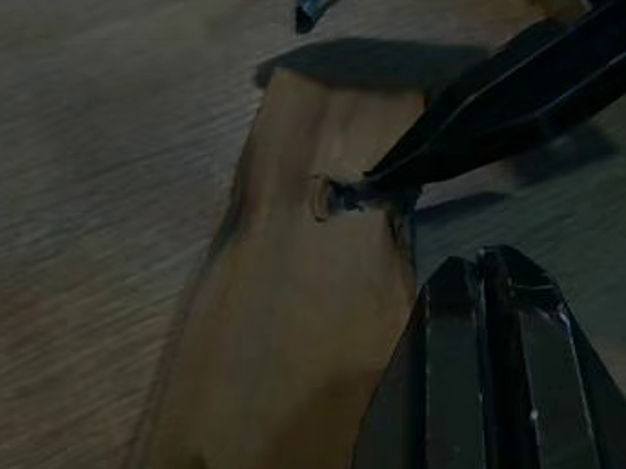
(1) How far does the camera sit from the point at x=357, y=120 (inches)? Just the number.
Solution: 7.3
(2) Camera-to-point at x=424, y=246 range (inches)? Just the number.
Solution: 6.4
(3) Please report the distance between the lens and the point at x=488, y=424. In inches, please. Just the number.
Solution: 3.0
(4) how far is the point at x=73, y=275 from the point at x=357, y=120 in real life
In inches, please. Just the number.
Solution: 2.9
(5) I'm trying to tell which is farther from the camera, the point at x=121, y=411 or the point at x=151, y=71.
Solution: point at x=151, y=71
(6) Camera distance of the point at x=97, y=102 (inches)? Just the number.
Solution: 7.6
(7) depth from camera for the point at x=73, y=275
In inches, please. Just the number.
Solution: 6.3
